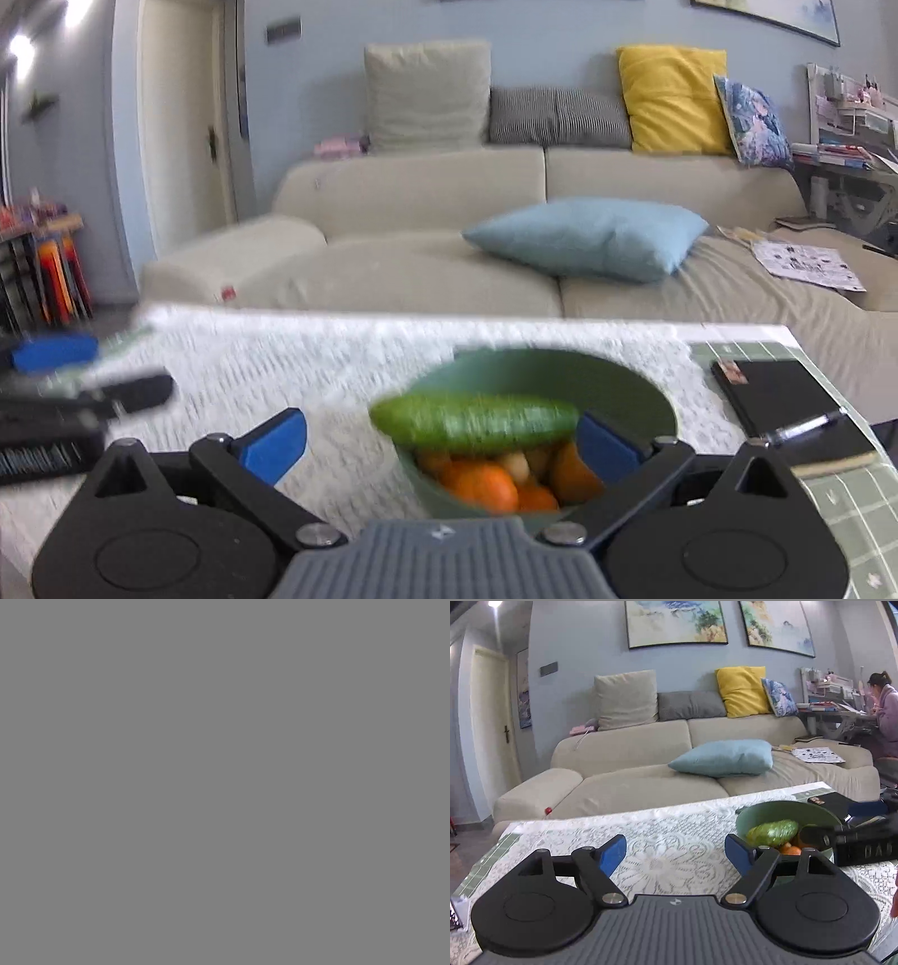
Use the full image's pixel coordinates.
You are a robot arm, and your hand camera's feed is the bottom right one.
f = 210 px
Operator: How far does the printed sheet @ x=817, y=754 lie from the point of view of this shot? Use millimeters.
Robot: Roughly 1020 mm
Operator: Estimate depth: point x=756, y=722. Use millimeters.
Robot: Roughly 1392 mm
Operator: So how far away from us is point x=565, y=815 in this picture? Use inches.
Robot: Roughly 28 in
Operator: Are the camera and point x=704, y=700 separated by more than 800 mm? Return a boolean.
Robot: True
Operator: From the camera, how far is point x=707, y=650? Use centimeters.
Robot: Roughly 138 cm
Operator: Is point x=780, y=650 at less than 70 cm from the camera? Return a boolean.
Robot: False
